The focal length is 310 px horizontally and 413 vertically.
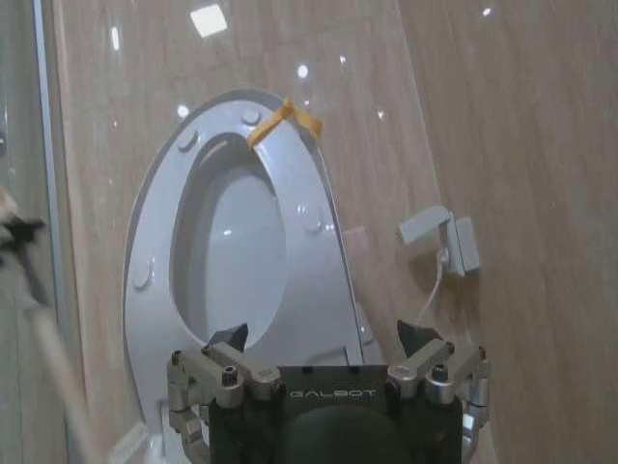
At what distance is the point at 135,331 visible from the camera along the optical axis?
500 millimetres

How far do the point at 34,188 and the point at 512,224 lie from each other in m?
1.188

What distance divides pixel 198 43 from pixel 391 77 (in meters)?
0.575

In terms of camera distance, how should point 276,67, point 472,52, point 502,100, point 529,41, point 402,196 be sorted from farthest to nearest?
point 276,67 > point 402,196 > point 472,52 > point 502,100 > point 529,41

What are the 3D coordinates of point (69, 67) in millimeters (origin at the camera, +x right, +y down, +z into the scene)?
(-755, -398, 962)

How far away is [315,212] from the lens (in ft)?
1.610

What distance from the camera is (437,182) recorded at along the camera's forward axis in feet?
2.597

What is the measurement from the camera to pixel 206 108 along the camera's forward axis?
653 mm

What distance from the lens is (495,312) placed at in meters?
0.617

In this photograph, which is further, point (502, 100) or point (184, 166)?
point (184, 166)

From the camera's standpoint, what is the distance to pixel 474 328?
71.2 cm

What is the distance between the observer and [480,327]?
0.688m

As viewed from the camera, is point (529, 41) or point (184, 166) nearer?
point (529, 41)

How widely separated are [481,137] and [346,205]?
34.7 centimetres

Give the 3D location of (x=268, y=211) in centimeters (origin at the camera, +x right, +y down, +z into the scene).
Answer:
(-8.1, -3.8, 59.5)

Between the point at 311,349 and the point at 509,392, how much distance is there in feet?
1.428

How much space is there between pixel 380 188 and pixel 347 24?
38.0 centimetres

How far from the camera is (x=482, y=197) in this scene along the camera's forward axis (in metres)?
0.600

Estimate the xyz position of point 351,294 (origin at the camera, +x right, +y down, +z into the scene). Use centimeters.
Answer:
(5.6, 6.0, 44.4)

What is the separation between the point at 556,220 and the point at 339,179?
0.505 m

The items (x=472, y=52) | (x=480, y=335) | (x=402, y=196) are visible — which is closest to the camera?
(x=472, y=52)

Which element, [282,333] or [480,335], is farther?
[480,335]

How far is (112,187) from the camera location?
90.7 centimetres
